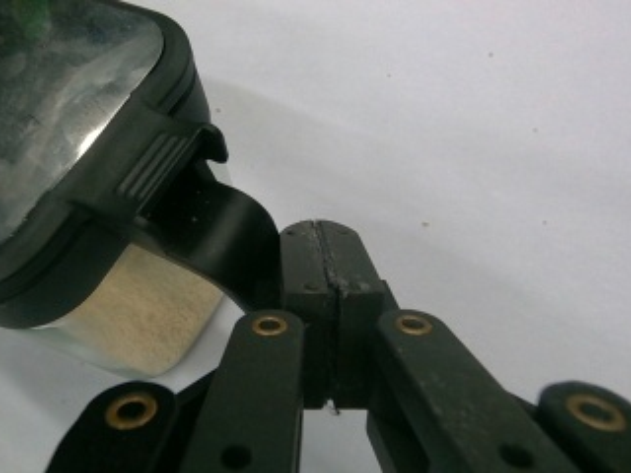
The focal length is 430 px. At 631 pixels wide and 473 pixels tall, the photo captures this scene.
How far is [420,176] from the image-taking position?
17.4cm

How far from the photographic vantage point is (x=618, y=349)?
0.458ft

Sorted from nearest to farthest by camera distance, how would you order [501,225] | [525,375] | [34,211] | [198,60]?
[34,211]
[525,375]
[501,225]
[198,60]

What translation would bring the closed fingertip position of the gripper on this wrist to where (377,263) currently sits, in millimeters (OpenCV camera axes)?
(22, 3, 45)

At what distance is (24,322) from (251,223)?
0.051 m

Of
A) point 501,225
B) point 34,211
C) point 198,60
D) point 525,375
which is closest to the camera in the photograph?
point 34,211

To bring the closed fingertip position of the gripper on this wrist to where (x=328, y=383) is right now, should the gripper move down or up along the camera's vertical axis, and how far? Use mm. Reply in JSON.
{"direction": "down", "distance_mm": 21}

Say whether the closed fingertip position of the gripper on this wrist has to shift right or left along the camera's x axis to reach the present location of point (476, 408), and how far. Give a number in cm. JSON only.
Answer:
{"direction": "right", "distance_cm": 2.0}

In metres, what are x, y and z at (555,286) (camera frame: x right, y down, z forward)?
(0.080, 0.017, 0.150)

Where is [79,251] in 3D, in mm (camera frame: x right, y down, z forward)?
(-47, 3, 83)

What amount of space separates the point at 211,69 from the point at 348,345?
17.6cm

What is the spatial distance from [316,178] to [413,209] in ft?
0.132

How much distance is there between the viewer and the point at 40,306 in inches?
3.22

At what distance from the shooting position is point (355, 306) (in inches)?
3.06

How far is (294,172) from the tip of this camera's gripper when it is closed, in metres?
0.074

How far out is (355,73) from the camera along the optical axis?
0.663ft

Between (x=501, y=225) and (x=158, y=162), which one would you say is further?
(x=501, y=225)

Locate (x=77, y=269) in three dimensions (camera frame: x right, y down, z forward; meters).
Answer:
(-0.049, 0.007, 0.084)

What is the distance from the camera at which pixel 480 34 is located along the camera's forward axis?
0.208 m

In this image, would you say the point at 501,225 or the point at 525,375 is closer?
the point at 525,375

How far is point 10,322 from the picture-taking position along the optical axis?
0.082 meters

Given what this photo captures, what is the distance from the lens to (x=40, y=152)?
0.086m

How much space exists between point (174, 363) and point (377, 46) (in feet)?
0.557

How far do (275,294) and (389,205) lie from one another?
91 mm

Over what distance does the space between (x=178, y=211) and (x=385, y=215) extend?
0.092m

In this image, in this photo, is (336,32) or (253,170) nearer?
(253,170)

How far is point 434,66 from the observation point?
20.1cm
